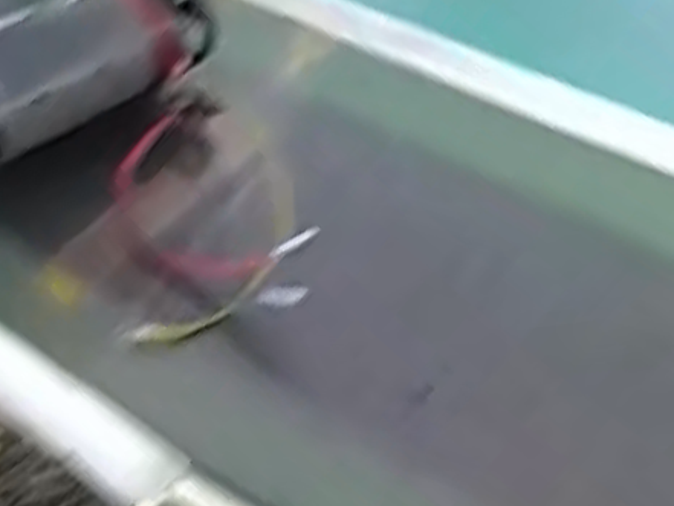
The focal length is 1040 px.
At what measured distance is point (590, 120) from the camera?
0.805 metres

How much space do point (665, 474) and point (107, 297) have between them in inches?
12.52

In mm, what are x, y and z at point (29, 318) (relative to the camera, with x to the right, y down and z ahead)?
(-176, 36, 584)

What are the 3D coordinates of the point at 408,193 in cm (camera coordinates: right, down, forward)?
(4.4, -3.7, 70.6)

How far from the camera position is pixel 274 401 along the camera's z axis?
564 millimetres

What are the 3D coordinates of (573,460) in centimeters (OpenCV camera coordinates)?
(12.4, 11.1, 57.6)

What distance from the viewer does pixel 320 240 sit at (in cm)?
65.4

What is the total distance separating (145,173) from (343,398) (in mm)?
208

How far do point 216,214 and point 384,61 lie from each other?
0.195 metres

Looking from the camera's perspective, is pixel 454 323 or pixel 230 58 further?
pixel 230 58

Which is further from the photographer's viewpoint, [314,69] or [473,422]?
[314,69]

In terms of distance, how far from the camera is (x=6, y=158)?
634 mm

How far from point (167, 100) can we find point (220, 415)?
0.794 feet

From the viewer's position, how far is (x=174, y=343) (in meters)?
0.583

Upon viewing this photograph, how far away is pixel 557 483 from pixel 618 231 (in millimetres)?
240

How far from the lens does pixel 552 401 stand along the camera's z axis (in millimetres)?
607

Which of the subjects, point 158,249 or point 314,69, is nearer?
point 158,249

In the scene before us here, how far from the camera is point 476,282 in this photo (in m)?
0.666

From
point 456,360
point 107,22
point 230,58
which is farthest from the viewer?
point 230,58

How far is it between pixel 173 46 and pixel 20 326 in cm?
22.7

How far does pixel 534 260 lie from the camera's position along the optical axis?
697 millimetres

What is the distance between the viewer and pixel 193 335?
58.7 cm

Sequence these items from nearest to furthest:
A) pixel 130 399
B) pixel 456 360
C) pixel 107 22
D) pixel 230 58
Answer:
pixel 130 399 < pixel 456 360 < pixel 107 22 < pixel 230 58
